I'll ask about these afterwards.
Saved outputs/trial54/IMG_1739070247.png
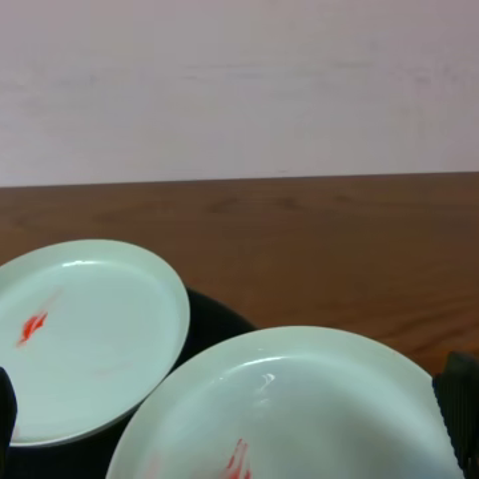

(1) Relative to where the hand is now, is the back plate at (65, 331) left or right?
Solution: left
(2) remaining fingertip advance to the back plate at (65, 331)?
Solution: approx. 7.7 inches
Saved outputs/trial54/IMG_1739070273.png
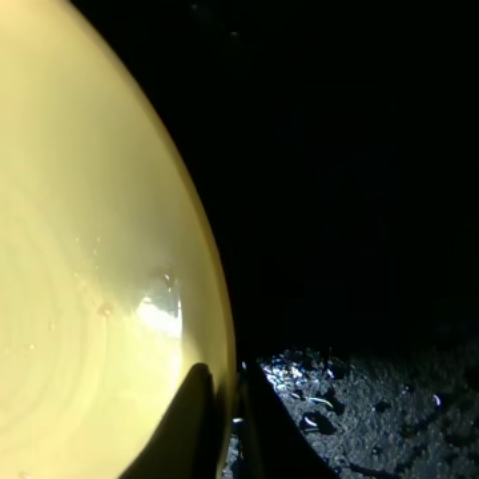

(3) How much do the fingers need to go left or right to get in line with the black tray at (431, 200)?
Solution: right 1.8 inches
